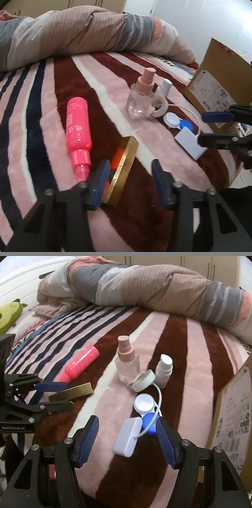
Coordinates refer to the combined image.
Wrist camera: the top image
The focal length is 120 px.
camera proximity the flat gold box seen at (123, 168) vs the pink cap seen at (143, 91): the flat gold box
camera distance difference the cardboard box seen at (222, 81) vs the pink bottle seen at (77, 123): 3.9 centimeters
point (229, 140) distance from lens: 9.4 centimeters
range to point (165, 101): 19.4 centimeters
